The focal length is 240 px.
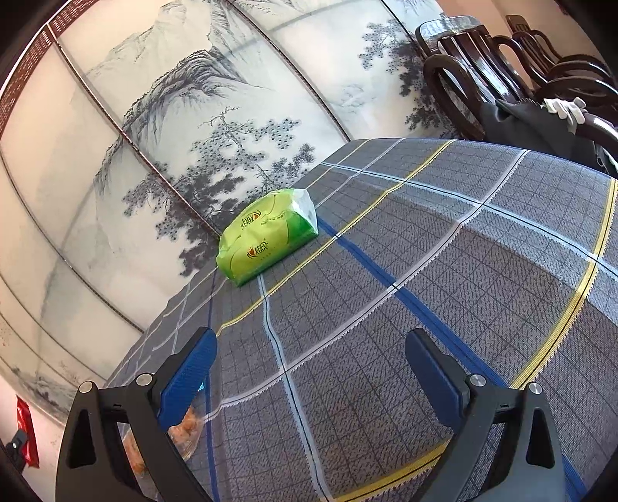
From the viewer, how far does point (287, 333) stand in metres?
0.200

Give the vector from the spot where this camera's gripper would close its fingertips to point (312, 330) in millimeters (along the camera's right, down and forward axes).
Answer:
(1, 19, 56)

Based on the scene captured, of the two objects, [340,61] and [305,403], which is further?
[340,61]

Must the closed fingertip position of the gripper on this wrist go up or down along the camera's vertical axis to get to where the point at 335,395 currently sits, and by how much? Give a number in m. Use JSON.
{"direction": "down", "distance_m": 0.047}

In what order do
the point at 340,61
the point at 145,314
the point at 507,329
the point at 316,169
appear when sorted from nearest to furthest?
the point at 507,329
the point at 316,169
the point at 340,61
the point at 145,314

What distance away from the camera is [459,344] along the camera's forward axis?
0.105m

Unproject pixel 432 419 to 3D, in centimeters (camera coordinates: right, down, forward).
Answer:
(6.0, 7.8, 8.7)

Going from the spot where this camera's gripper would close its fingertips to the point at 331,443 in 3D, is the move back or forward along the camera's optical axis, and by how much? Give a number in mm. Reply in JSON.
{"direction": "back", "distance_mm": 22}

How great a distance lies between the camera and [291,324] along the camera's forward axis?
0.674 ft

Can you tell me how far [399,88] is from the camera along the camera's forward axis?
2.098ft

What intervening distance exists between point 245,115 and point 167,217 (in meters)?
0.360

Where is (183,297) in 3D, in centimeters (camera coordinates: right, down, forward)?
(-29.0, 8.2, 48.5)

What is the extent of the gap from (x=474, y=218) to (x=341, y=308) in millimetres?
129

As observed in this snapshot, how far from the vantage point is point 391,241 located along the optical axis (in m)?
0.198

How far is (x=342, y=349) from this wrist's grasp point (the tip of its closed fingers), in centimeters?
4.1

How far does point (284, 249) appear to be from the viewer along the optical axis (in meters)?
0.285

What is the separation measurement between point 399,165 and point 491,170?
133 mm

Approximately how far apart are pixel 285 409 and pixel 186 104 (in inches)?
27.58

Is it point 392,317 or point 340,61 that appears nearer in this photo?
point 392,317

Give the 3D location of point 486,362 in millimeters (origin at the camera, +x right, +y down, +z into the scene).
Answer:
(89, 51, 88)

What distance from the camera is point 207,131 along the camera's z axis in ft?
1.738

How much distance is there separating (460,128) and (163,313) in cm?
112.8

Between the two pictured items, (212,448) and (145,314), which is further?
(145,314)

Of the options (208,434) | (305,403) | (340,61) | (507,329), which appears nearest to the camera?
(507,329)

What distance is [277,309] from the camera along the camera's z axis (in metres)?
0.231

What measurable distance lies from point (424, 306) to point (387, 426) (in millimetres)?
77

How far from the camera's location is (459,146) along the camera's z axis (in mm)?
225
